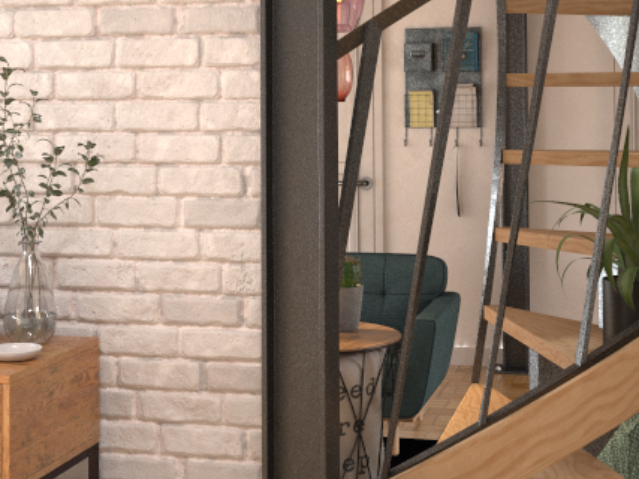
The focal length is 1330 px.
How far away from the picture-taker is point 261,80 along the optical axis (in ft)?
9.13

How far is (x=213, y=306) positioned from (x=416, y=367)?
277 cm

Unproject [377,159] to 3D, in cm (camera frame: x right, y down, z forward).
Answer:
(33, -46, 763)

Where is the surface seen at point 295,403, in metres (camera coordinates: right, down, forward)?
(-0.05, 0.34, 2.89)

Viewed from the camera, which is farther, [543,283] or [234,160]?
[543,283]

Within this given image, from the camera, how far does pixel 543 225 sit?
24.5 feet

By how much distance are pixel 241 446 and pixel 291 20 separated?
936 millimetres

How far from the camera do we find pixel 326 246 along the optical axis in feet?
9.20

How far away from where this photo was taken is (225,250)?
2938 mm

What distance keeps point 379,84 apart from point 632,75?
12.5ft

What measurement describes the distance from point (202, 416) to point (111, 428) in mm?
218

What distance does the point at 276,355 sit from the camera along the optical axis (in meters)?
2.89

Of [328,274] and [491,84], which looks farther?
[491,84]

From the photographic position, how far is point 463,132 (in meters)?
7.52

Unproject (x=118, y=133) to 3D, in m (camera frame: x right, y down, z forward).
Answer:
(-0.45, -0.24, 2.97)

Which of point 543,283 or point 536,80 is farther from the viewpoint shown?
point 543,283

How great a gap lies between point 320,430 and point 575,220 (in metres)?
4.84

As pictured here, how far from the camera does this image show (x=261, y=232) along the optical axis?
2815mm

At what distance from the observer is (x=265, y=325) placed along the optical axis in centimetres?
283

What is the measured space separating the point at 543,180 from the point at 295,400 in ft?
15.7

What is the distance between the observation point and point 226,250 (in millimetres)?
2938
